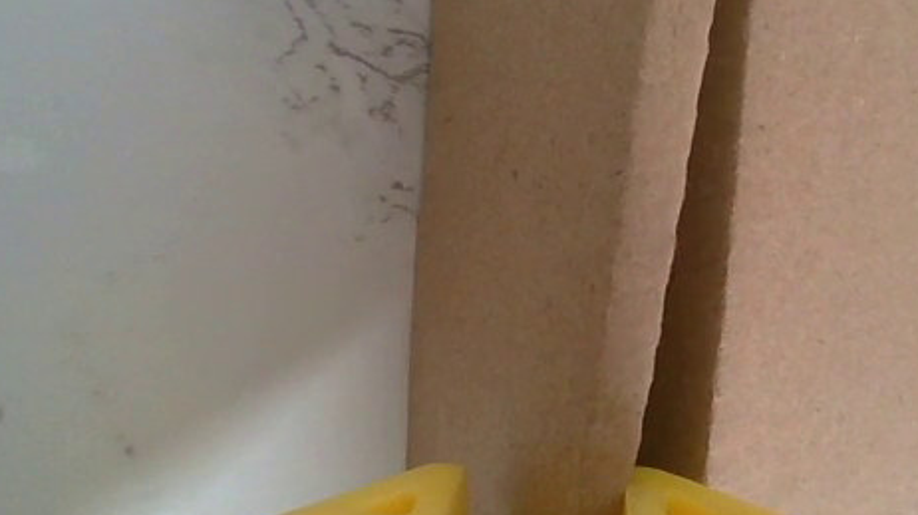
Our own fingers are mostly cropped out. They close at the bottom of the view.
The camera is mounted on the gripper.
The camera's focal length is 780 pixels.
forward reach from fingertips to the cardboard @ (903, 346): 4.9 centimetres
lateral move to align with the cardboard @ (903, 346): right 6.7 centimetres
